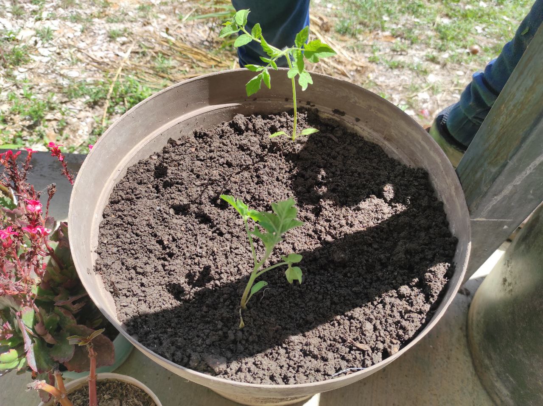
Q1. The green leafy plant seen at (275, 54) width? Tell me briefly.
A1. Somewhere near 99 millimetres.

Q2. Wider than 630 millimetres? I mean the pot rim seen at (298, 385). Answer yes or no.
A2. no

Q3. distance from the green leafy plant seen at (275, 54) to the green stem seen at (292, 98)? Tell me briefly.
A3. Estimated: 108 millimetres.

Q4. Which is closest to the camera between the pot rim seen at (298, 385) and the green stem seen at (292, 98)? Tell me briefly.
A4. The closer one is the pot rim.

